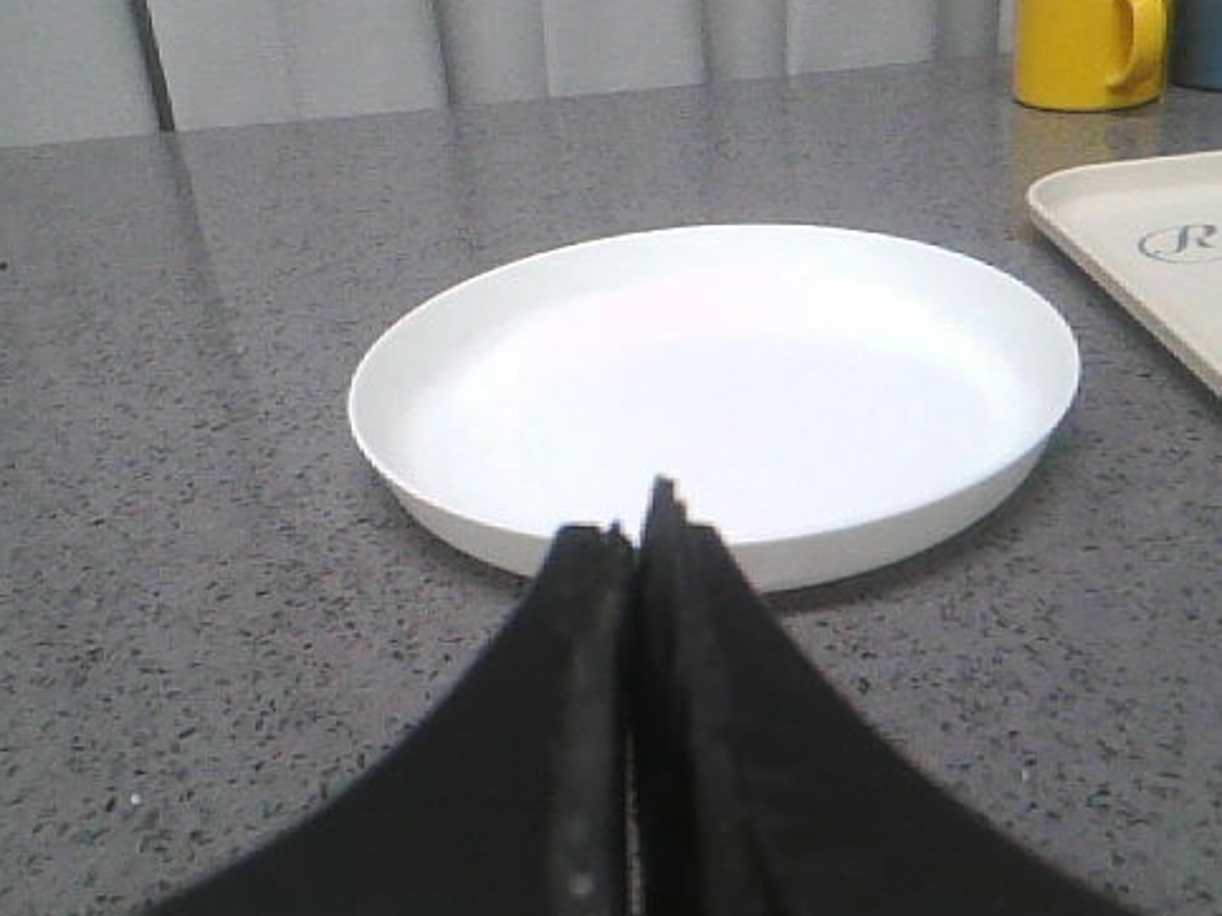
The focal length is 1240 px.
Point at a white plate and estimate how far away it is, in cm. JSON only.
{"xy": [846, 393], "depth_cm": 34.0}
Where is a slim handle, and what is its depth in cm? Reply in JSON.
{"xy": [1142, 6], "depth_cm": 54.3}
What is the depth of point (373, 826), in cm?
6.5
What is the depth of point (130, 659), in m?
0.26
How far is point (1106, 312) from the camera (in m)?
0.38
